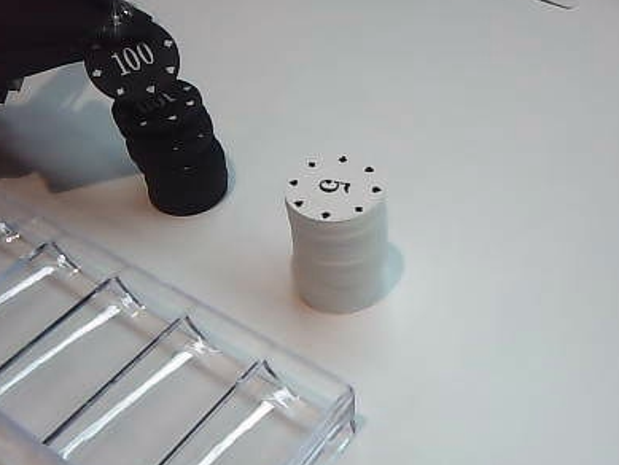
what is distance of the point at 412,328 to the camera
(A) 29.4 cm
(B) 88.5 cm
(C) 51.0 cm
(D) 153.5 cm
A
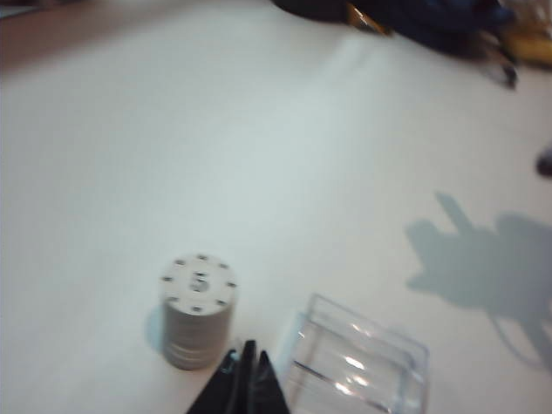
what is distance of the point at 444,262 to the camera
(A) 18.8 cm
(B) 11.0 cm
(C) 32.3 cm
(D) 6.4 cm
C
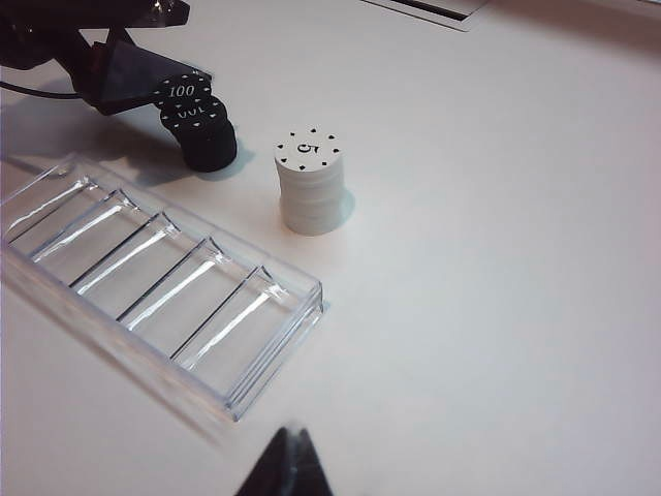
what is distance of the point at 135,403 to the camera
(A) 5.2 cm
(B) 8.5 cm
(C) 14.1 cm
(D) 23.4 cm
D
